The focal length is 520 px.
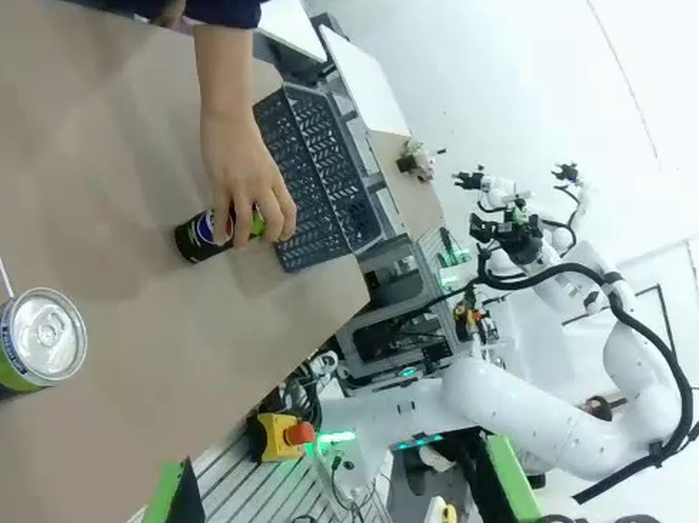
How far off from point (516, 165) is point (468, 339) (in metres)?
1.858

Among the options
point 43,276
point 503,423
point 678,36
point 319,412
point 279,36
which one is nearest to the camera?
point 43,276

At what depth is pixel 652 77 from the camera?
11.698 feet

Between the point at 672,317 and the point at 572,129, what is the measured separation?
5.753ft

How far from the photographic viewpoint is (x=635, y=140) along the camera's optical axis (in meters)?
3.685

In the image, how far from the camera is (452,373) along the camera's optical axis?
89.5 centimetres

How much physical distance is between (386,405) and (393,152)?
79.84 inches

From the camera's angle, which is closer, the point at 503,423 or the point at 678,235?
the point at 503,423

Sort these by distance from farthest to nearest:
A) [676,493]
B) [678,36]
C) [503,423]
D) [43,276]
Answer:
[678,36], [676,493], [503,423], [43,276]

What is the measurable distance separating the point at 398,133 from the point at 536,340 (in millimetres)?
1461

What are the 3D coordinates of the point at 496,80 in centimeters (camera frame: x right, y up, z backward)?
(121.9, 149.5, -400.4)

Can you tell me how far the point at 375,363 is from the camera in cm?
284.4

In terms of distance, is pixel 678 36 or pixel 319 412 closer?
pixel 319 412

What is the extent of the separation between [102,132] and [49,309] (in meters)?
0.369

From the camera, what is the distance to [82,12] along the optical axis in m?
0.579

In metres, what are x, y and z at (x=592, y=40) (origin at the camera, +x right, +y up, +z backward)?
(2.003, 1.829, -3.692)

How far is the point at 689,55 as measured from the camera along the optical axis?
342.3cm

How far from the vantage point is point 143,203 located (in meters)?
0.592

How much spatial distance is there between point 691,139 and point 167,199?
4271mm

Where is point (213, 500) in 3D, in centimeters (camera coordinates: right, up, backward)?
(-20.0, -35.6, -69.8)

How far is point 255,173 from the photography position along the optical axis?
0.565 meters

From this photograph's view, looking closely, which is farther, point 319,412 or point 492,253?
point 492,253

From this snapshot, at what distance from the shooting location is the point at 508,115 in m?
4.010
